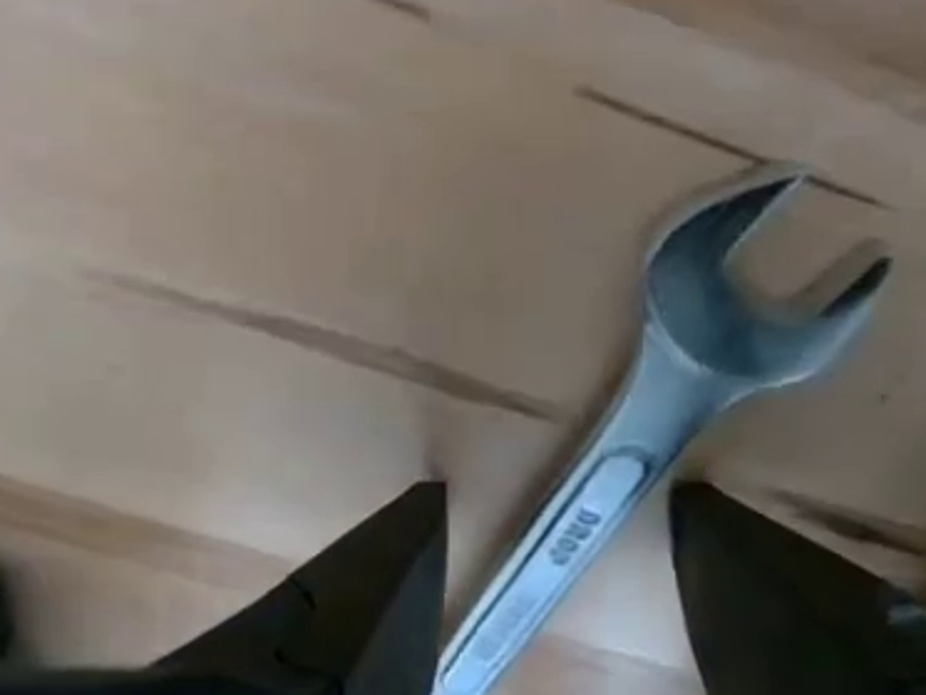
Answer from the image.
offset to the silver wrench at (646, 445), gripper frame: right by 8 millimetres, up by 16 millimetres, back by 14 millimetres
